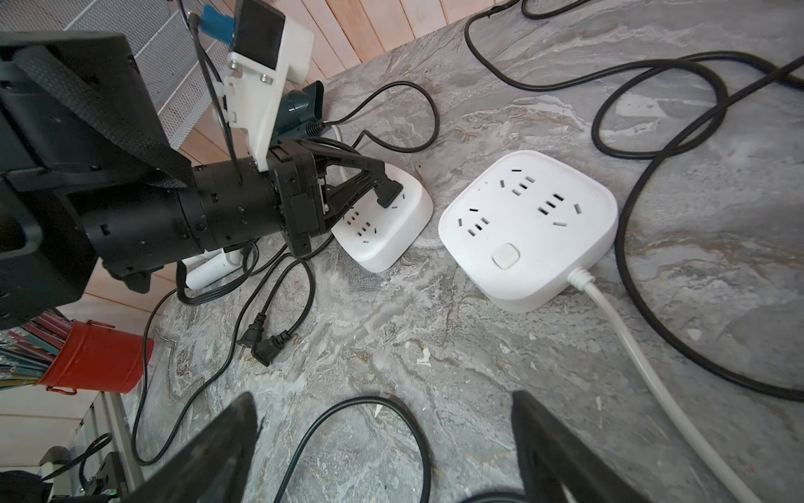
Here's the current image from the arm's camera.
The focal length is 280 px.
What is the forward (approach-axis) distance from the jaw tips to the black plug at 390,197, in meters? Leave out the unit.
0.203
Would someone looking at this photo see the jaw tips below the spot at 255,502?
no
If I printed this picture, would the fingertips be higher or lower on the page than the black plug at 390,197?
lower
